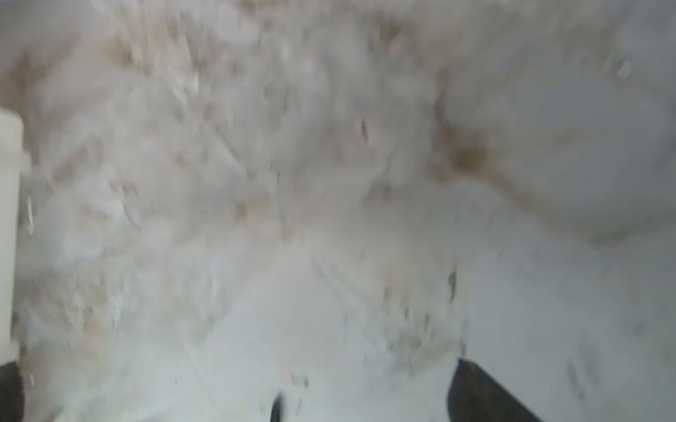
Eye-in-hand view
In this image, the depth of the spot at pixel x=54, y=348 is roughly 8 in.
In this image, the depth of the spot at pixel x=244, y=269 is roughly 8 in.
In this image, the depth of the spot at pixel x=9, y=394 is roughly 3 in.
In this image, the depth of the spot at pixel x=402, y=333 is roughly 8 in.
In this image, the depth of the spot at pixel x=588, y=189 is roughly 8 in.
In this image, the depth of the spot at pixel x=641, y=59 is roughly 8 in.
